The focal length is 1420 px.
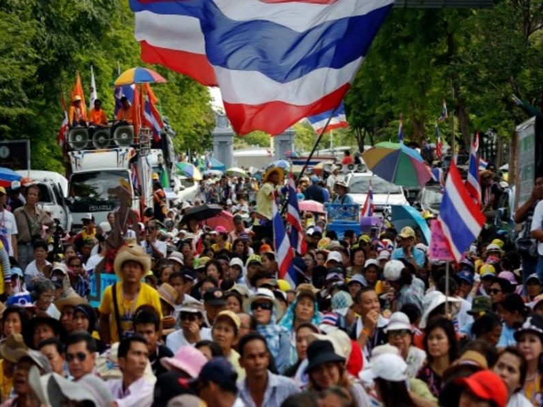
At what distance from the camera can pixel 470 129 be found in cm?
4797

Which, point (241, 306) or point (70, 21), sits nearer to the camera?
point (241, 306)

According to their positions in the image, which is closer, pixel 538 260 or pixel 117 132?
pixel 538 260

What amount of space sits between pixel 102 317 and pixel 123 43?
3656 cm

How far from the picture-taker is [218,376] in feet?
24.1

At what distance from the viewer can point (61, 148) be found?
122ft

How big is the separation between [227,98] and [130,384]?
6915 millimetres

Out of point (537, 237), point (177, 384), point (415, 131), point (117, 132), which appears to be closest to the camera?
point (177, 384)

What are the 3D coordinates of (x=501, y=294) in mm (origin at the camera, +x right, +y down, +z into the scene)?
(2247, 886, 13838)

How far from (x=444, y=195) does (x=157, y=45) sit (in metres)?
5.18

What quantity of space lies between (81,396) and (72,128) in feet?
82.7

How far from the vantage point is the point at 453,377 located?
8014 mm

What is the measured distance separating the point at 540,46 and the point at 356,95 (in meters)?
34.2

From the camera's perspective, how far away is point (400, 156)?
22762 mm

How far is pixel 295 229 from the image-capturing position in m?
17.2

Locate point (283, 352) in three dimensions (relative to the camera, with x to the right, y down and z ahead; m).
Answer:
(0.09, 1.11, 10.55)

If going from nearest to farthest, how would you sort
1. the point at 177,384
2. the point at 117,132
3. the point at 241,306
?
the point at 177,384 → the point at 241,306 → the point at 117,132

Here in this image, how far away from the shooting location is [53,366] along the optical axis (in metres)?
9.28

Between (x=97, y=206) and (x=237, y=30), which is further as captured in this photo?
(x=97, y=206)

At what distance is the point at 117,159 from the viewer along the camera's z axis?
105ft

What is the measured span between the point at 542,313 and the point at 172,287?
3.60 meters

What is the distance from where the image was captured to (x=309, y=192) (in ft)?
96.9

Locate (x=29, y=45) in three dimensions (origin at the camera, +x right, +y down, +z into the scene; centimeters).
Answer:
(-553, -362, 3243)
